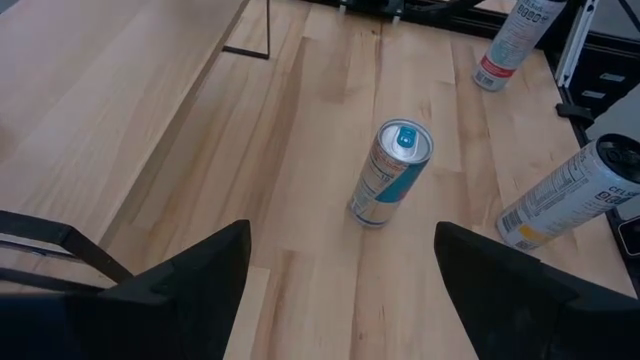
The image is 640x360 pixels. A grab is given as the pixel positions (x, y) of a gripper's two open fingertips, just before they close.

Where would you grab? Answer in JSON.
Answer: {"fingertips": [[361, 143], [430, 177]]}

